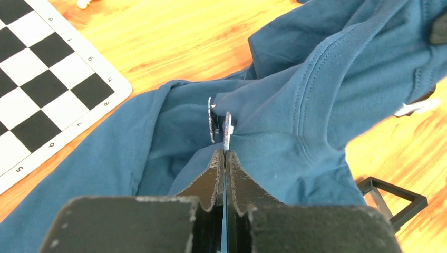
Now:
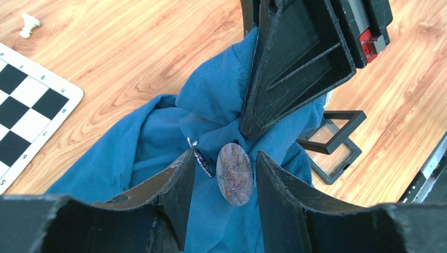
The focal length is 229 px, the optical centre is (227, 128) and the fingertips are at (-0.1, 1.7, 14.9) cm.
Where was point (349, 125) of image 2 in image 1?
[412, 210]
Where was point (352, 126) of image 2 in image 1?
[414, 211]
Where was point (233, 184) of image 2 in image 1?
out of view
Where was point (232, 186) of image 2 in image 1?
out of view
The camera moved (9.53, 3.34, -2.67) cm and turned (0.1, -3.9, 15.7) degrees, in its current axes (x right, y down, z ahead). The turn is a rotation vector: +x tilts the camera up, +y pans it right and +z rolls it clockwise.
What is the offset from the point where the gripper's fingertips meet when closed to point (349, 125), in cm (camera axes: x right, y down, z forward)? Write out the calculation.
In image 1: (412, 210)
Lens distortion: small
Without the rotation = (412, 210) rotated by (-0.1, 3.9, -15.7) degrees = (456, 157)
Shift in x = 456 - 349 = 107 px
Pixels from centre = 456 - 227 = 229 px
Depth = (focal length * move right - pixels from centre * move ahead) / shift = (229 * 9.53 - 229 * (-2.67)) / 107 = (2182.37 - (-611.43)) / 107 = 2793.8 / 107 = 26.1 cm
Right of the camera ≈ 14.1 cm
Down from the camera ≈ -0.3 cm
From the fingertips = (right, down, depth) - fingertips = (14.1, -0.3, 26.1) - (-0.1, 1.7, 14.9) = (14.2, -2.0, 11.2) cm
If I closed now, would that point be between the fingertips? no
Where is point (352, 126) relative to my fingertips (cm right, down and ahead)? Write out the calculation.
In image 1: (414, 211)
Lens distortion: small
Without the rotation = (414, 211) rotated by (-0.1, 3.9, -15.7) degrees = (459, 157)
Shift in x = 459 - 352 = 107 px
Pixels from centre = 459 - 227 = 232 px
Depth = (focal length * move right - pixels from centre * move ahead) / shift = (229 * 9.53 - 232 * (-2.67)) / 107 = (2182.37 - (-619.44)) / 107 = 2801.81 / 107 = 26.2 cm
Right of the camera ≈ 14.5 cm
Down from the camera ≈ -0.3 cm
From the fingertips = (right, down, depth) - fingertips = (14.5, -0.3, 26.2) - (-0.1, 1.7, 14.9) = (14.6, -2.0, 11.3) cm
If I closed now, would that point be between the fingertips? no
